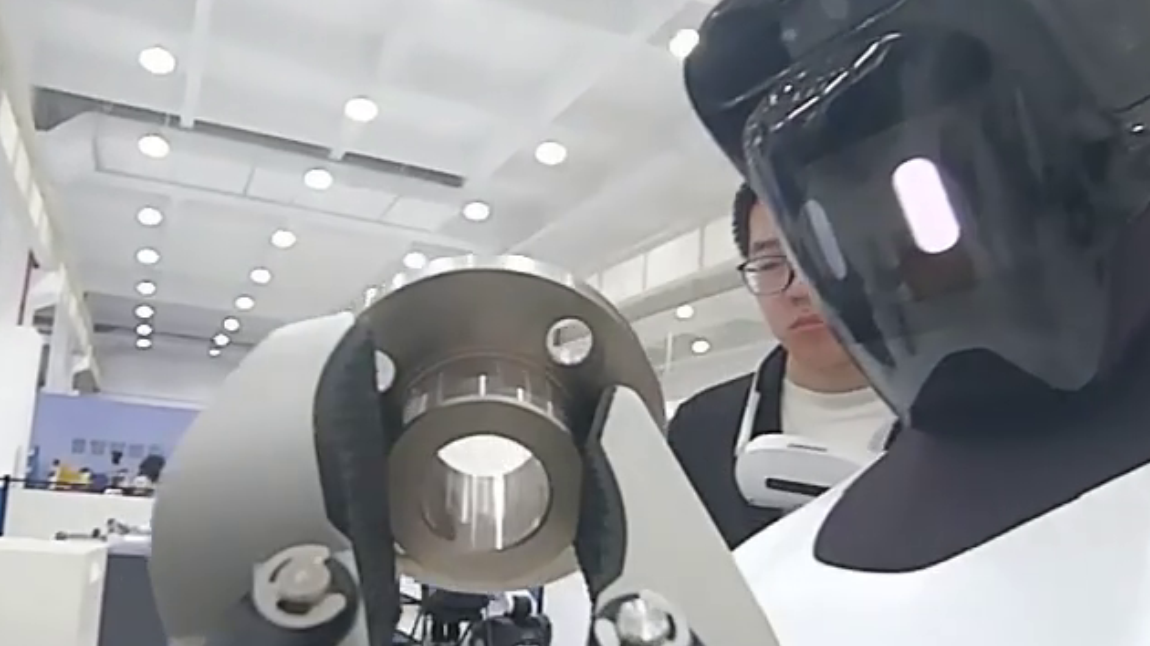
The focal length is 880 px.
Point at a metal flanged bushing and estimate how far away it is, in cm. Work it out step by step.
Pixel: (506, 358)
Edge pixels: (499, 260), (542, 580)
Size in pixels = √((542 − 499)² + (580 − 260)²) = 323 px
Physical size ≈ 5.1 cm
Distance = focal length × physical size / size in pixels = 880 × 5.1 / 323 = 13.9 cm
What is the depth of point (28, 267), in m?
7.47
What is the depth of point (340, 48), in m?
6.20
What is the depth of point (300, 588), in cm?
8.9
